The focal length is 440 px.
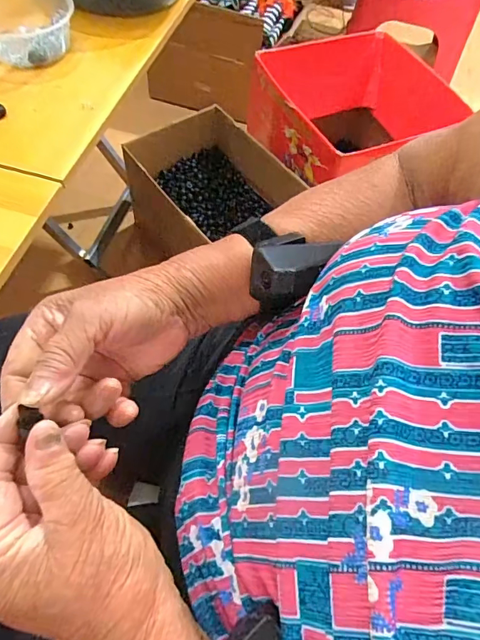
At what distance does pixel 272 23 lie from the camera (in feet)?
3.71

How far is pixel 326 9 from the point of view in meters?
1.70

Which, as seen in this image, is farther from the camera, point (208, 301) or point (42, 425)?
point (208, 301)

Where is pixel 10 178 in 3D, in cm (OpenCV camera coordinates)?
(-26.5, -16.6, 50.9)

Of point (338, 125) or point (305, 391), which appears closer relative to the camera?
point (305, 391)

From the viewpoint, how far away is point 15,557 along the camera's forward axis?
0.21 meters

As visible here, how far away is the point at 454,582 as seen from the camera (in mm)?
137

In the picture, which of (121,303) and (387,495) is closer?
(387,495)

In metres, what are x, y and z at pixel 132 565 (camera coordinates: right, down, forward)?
(-0.050, 0.115, 0.214)

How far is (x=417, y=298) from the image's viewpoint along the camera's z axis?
0.19 meters

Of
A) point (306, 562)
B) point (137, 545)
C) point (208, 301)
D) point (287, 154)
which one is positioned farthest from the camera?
point (287, 154)

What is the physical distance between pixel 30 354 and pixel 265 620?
0.622ft

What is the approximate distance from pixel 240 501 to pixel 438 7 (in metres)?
1.65

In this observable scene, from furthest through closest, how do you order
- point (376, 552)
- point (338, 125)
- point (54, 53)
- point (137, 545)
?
point (338, 125) → point (54, 53) → point (137, 545) → point (376, 552)

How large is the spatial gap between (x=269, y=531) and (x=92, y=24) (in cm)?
72.3

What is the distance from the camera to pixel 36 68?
1.946ft

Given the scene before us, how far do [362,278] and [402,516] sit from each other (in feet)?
0.35

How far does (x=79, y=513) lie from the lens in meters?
0.22

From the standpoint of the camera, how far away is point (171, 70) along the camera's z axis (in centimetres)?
120.9

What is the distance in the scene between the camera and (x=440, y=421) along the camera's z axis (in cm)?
16.6

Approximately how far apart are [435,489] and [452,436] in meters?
0.02

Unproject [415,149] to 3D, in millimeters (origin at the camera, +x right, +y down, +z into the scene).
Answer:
(124, -120, 300)

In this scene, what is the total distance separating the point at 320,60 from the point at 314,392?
1.01 m
